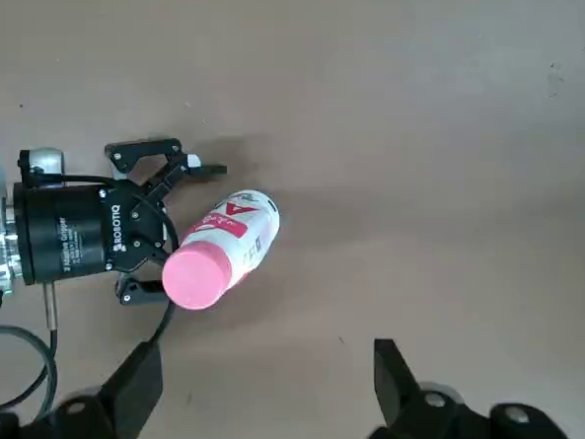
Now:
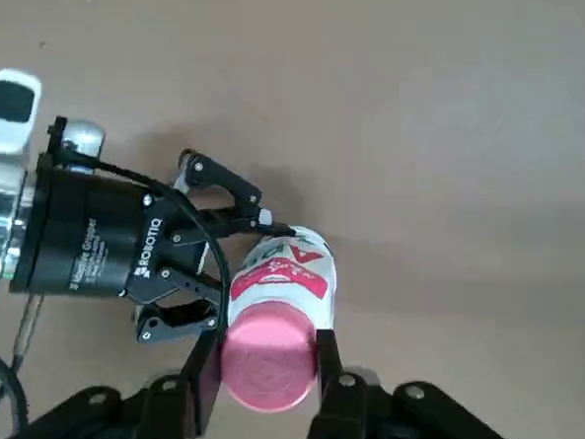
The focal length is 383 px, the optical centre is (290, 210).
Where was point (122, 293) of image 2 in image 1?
[109, 267]
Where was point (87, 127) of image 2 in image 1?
[46, 152]
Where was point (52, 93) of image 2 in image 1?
[14, 129]
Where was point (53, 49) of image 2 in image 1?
[1, 93]
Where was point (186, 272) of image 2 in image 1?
[154, 240]
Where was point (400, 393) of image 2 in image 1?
on the gripper
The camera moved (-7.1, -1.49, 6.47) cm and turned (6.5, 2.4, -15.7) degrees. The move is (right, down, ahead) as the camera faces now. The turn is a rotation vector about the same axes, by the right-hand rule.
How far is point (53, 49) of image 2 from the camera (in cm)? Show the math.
Same point in image 1: (1, 93)
Lens distortion: small
Corrected for the turn = (1, 93) rotated by (-6.5, -2.4, 15.7) degrees = (24, 61)
Disparity in x = 24 - 53 = -29 px
Pixels from centre = 24 - 290 = -266 px
Depth = (focal length × move right - pixels from centre × move ahead) / disparity = (383 × (-7.1) - (-266) × 6.47) / (-29) = (-2719.3 - (-1721.02)) / (-29) = -998.28 / (-29) = 34.4 cm
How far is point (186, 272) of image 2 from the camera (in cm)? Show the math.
Same point in image 1: (154, 240)
Lens distortion: small
Corrected for the turn = (154, 240) rotated by (-6.5, -2.4, 15.7) degrees = (125, 243)
Disparity in x = 125 - 186 = -61 px
Pixels from centre = 125 - 290 = -165 px
Depth = (focal length × move right - pixels from centre × move ahead) / disparity = (383 × (-7.1) - (-165) × 6.47) / (-61) = (-2719.3 - (-1067.55)) / (-61) = -1651.75 / (-61) = 27.1 cm
